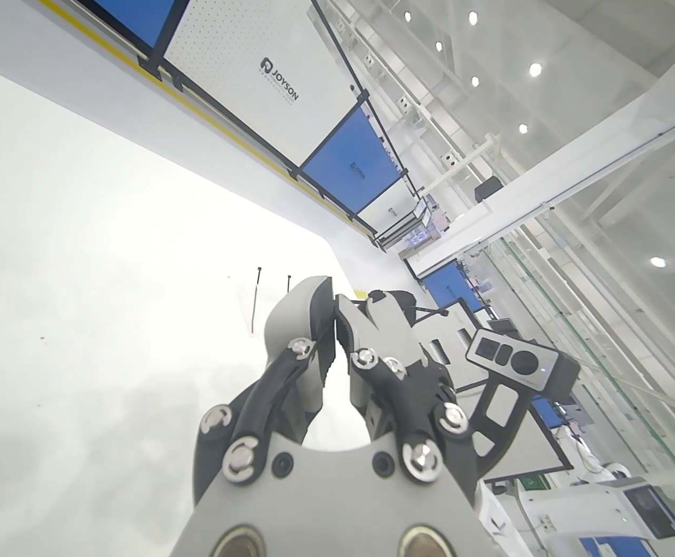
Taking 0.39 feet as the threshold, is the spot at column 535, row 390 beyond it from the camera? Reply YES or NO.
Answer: YES.
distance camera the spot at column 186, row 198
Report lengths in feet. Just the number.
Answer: 1.2
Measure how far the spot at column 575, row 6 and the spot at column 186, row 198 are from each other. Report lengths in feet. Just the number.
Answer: 12.7
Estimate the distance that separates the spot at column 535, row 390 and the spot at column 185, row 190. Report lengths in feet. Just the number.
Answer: 1.6
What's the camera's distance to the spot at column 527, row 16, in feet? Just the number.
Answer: 8.6
